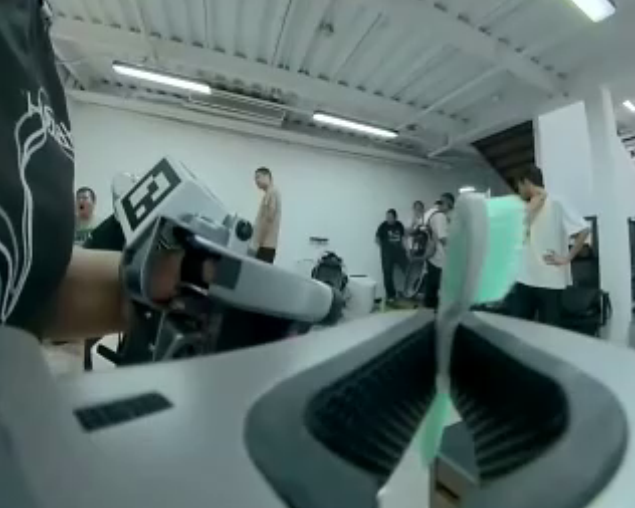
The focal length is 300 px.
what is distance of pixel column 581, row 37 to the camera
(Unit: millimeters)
Close to 1346 mm.

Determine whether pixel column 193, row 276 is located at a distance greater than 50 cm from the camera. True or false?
False

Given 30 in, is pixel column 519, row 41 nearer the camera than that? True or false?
False

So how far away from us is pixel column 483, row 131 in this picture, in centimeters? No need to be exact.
Approximately 319 cm.

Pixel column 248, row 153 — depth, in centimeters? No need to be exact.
I'd estimate 424 cm.

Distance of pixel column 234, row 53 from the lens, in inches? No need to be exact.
Around 114 in.

